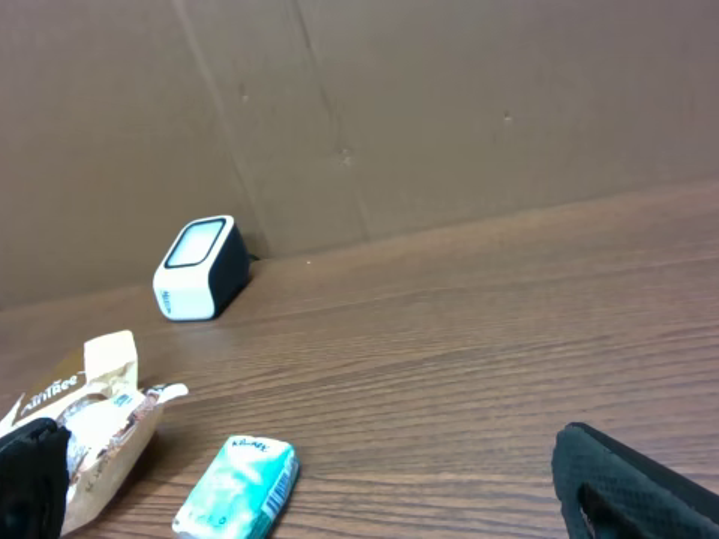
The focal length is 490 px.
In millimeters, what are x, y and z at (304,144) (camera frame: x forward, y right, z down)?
(614, -70, -159)

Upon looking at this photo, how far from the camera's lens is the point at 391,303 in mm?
501

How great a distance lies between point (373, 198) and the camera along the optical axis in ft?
2.076

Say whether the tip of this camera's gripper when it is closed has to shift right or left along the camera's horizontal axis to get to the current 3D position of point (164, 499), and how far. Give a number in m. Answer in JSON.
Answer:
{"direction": "left", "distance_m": 0.135}

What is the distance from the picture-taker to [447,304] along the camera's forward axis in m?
0.471

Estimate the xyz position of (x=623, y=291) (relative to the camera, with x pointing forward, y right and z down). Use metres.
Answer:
(0.418, 0.218, 0.018)

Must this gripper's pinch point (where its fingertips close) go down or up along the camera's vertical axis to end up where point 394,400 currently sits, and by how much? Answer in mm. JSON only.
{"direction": "down", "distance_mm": 66}

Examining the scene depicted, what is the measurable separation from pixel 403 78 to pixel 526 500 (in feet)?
1.460

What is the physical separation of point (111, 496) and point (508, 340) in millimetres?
321

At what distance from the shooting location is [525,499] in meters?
0.277

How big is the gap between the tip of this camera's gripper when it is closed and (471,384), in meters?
0.292

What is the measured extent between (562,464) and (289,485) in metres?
0.262

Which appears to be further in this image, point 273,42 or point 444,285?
point 273,42

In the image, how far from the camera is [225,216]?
626mm

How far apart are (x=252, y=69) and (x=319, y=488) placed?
47.8 centimetres

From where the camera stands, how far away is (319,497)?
0.313 metres

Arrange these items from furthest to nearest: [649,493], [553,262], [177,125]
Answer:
[177,125], [553,262], [649,493]

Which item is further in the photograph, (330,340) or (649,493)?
(330,340)

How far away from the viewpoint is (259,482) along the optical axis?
30.1 cm

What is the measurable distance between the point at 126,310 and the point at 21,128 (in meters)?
0.321

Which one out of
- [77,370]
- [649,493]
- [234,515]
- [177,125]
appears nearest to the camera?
[649,493]

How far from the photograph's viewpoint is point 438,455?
0.319 metres

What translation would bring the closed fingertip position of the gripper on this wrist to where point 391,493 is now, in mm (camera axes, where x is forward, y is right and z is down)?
(208, 27, 104)

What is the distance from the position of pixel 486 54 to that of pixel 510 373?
34.7 centimetres

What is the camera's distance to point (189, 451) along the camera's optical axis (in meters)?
0.383

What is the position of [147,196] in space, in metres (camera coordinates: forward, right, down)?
(0.703, -0.317, -0.109)

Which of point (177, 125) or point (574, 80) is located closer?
point (574, 80)
